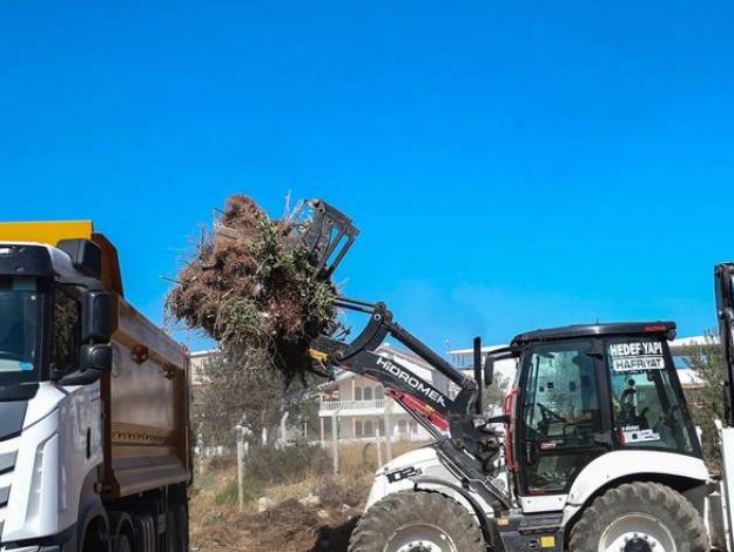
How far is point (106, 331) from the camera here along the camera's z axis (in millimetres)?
6695

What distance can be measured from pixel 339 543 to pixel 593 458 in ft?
16.9

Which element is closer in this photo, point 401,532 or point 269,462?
point 401,532

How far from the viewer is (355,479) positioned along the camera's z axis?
71.7 feet

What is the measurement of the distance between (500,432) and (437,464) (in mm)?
712

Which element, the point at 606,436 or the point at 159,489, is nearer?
the point at 606,436

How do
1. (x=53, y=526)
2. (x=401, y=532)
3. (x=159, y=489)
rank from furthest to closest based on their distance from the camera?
(x=159, y=489), (x=401, y=532), (x=53, y=526)

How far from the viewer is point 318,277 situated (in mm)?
10165

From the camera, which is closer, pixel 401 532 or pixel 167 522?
pixel 401 532

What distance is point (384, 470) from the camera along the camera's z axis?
32.3 ft

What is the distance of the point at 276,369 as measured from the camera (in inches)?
417

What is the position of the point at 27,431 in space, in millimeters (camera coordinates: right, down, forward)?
(-2066, 953, 6105)

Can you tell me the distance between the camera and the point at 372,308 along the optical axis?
10116 mm

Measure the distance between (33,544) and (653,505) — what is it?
5.41m

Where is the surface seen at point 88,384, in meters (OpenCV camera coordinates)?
(-1.91, 0.75, 6.85)

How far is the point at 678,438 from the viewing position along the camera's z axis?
933 cm

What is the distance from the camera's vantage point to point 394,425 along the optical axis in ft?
97.4

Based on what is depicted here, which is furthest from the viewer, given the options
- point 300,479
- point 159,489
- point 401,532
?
point 300,479

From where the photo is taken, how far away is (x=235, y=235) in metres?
10.0

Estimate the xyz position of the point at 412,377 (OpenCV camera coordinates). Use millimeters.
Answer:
(477, 1053, 10094)

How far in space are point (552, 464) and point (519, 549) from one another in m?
0.86

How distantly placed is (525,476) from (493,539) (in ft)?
2.20

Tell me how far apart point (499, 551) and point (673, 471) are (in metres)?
1.81
